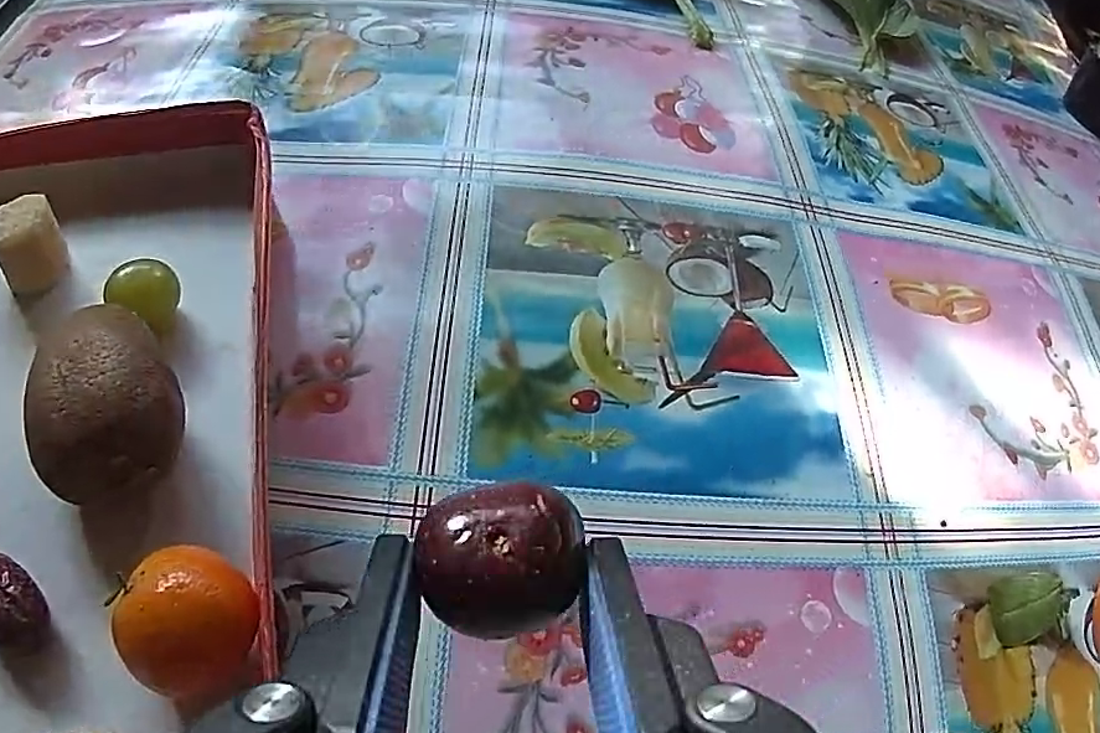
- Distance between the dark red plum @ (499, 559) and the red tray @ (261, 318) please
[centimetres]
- ~14 centimetres.
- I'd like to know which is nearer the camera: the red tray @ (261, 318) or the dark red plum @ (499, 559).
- The dark red plum.
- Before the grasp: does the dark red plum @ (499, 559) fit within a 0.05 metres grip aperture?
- Yes.
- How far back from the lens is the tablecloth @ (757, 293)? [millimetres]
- ~270 millimetres.
